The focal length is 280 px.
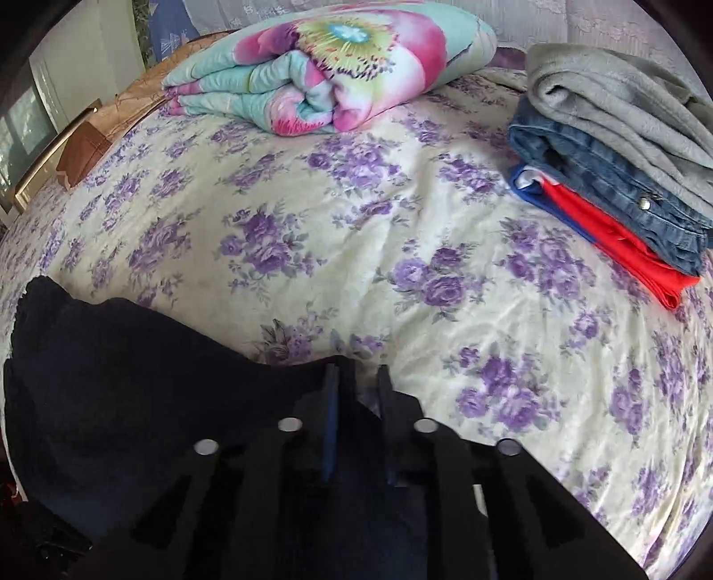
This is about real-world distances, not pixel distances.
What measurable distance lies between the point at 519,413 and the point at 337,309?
0.11 m

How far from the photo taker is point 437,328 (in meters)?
0.14

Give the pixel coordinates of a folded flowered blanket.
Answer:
[329, 67]

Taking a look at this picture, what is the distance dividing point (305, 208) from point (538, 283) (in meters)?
0.15

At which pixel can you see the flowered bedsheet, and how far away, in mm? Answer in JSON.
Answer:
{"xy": [401, 232], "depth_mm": 164}

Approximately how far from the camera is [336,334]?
0.14m

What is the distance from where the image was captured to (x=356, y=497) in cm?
8.7

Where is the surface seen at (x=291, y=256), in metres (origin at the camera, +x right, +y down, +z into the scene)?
(-0.038, -0.027, 0.152)

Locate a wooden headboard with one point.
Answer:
(89, 133)

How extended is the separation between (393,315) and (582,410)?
0.12 metres

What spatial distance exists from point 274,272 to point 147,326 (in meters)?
0.08

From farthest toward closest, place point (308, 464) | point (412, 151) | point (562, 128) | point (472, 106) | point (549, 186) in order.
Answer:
point (472, 106) → point (412, 151) → point (549, 186) → point (562, 128) → point (308, 464)

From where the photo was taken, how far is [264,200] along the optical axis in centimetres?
16.4

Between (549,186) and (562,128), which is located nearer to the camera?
(562,128)

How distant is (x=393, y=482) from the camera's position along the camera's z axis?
0.06m

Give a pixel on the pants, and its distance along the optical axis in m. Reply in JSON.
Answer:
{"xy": [133, 379], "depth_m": 0.112}

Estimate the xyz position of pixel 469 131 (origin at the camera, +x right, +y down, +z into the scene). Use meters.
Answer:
(0.113, -0.174, 0.222)

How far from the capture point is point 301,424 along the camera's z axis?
77 millimetres

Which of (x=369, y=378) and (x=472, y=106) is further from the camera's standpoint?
(x=472, y=106)

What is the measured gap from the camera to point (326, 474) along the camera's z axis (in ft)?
0.20

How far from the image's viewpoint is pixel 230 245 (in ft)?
0.49
